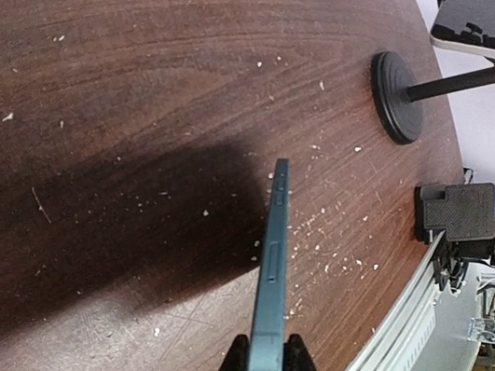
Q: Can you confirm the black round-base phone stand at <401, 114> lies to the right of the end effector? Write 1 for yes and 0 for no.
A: 1
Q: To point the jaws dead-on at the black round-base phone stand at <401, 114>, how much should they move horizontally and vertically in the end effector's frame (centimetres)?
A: right by 14.6 cm, then up by 3.0 cm
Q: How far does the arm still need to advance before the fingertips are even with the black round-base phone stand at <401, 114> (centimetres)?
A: 25.6 cm
